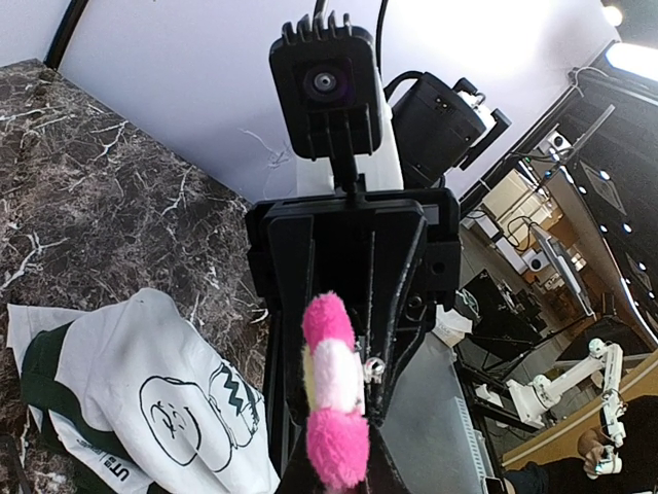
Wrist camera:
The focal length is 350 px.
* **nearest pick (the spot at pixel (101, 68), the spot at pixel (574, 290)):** the spot at pixel (574, 290)
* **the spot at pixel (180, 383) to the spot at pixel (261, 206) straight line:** 128 millimetres
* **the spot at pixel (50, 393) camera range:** 208 millimetres
